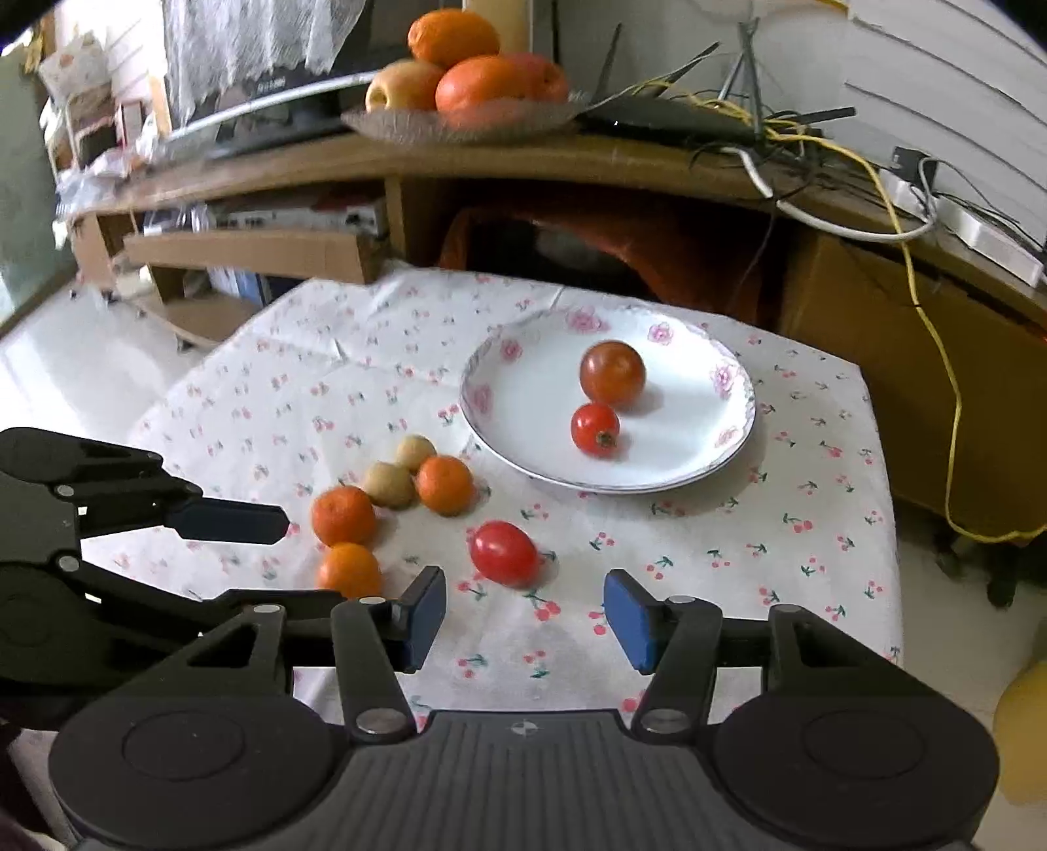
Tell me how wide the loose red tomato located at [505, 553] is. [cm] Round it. 4 cm
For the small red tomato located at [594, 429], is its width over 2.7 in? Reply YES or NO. NO
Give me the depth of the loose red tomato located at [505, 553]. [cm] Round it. 22 cm
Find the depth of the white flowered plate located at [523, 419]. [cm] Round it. 31 cm
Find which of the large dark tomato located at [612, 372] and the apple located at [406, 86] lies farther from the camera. The apple
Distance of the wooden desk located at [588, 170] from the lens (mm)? 344 mm
